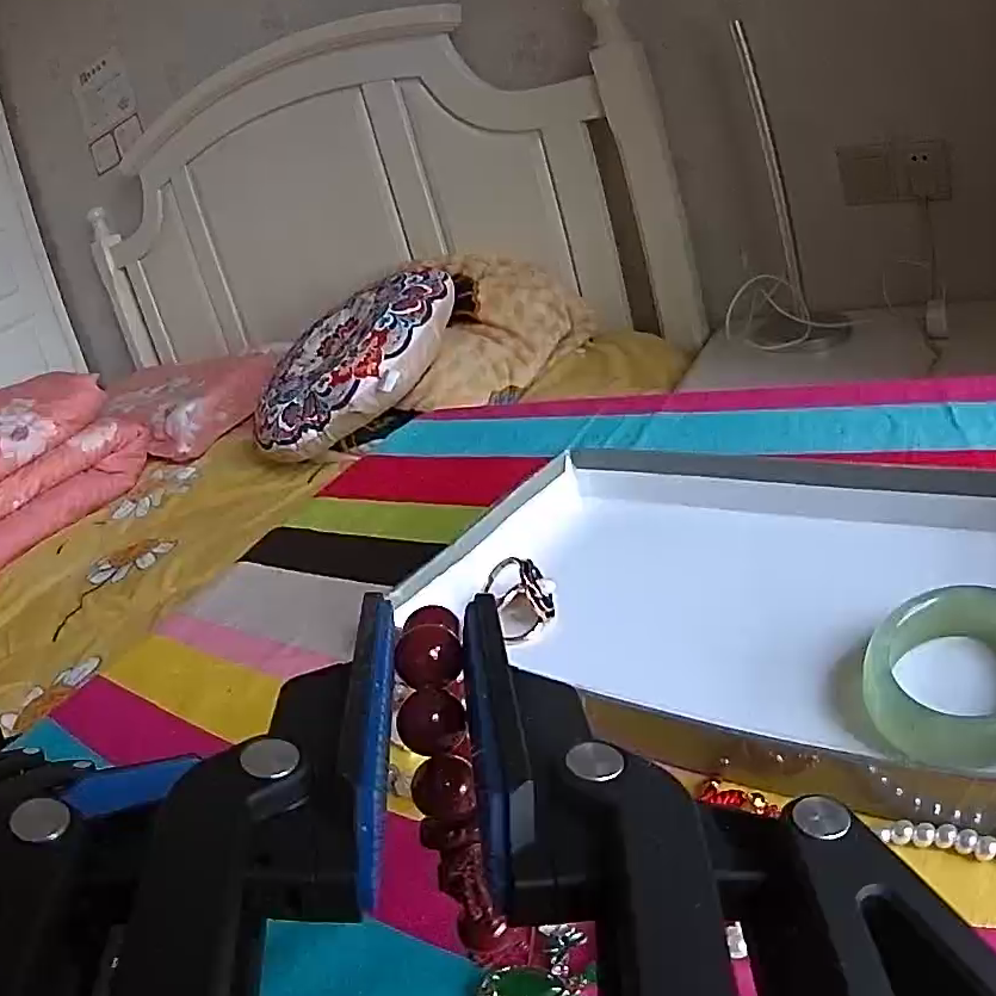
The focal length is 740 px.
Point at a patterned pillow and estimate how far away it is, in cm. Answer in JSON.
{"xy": [364, 356], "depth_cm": 98.1}
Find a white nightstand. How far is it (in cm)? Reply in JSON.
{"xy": [994, 340], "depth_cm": 72.5}
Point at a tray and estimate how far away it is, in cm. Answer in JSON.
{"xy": [722, 587], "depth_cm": 30.7}
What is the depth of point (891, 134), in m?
0.84
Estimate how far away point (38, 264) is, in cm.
216.6
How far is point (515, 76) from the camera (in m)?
1.14
